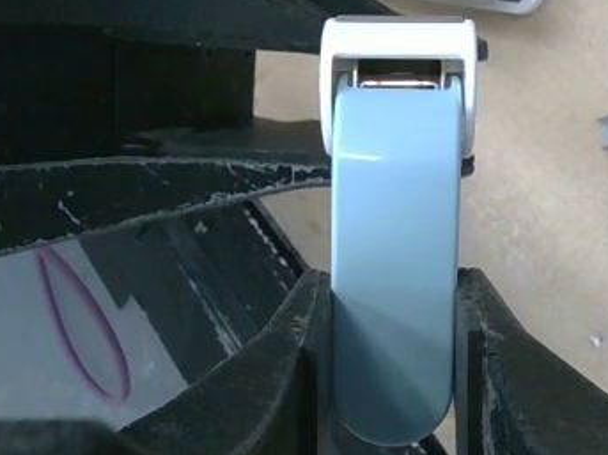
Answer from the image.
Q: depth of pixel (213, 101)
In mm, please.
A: Pixel (213, 101) sits about 206 mm away.
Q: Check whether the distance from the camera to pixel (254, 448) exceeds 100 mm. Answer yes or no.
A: no
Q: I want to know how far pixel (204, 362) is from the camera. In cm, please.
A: It's about 47.1 cm away.
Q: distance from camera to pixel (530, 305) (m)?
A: I'd say 0.337 m.
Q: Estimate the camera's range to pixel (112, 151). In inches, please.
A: The camera is 7.5 in from pixel (112, 151).
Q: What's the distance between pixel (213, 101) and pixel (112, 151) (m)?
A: roughly 0.031 m
